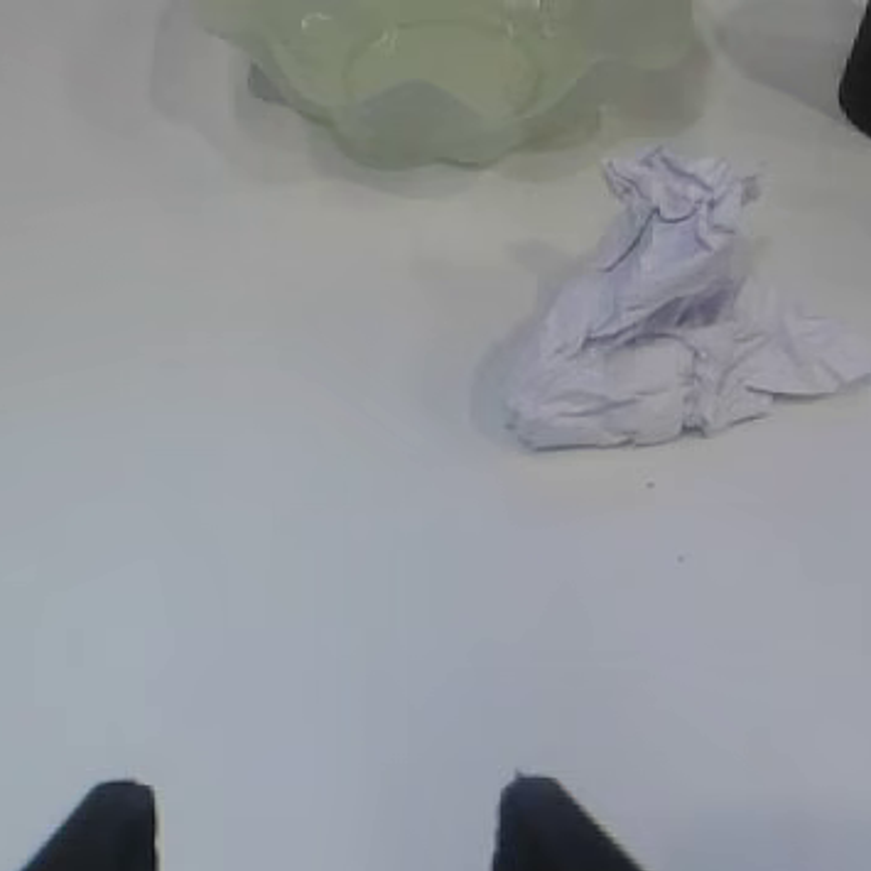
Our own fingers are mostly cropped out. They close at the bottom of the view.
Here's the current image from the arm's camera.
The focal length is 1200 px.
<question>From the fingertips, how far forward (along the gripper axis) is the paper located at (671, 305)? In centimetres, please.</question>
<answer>31.9</answer>
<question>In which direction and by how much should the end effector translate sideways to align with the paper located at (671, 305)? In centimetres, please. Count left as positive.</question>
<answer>-12.3</answer>
